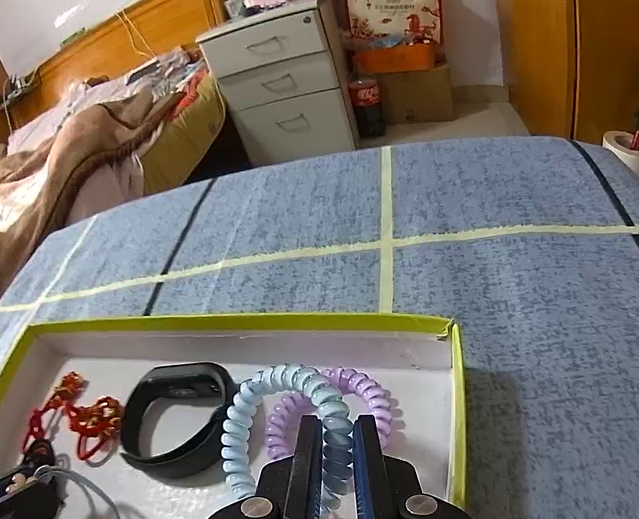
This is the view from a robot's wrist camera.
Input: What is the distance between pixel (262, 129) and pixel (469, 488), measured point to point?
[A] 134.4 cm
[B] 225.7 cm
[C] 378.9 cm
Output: A
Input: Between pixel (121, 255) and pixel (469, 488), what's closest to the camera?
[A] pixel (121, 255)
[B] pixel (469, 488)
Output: B
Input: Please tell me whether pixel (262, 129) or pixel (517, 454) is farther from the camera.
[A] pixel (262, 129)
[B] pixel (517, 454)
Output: A
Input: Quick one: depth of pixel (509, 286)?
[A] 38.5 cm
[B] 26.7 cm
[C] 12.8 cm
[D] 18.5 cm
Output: D
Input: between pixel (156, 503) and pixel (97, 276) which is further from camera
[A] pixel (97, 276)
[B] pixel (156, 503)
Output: A
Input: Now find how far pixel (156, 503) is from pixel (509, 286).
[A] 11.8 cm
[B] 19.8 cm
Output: B
